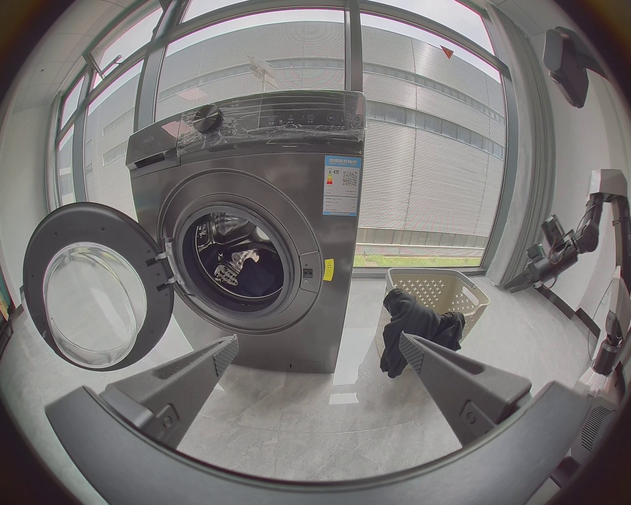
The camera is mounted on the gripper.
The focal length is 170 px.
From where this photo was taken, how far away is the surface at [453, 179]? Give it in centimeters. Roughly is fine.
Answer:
100 cm
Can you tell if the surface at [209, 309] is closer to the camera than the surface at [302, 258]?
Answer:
No
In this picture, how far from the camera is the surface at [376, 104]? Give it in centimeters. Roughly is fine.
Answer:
82 cm
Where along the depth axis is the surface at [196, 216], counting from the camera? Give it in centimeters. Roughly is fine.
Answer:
34 cm
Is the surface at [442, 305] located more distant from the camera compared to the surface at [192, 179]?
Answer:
Yes
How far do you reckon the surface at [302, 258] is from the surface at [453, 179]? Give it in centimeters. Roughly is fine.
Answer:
135 cm
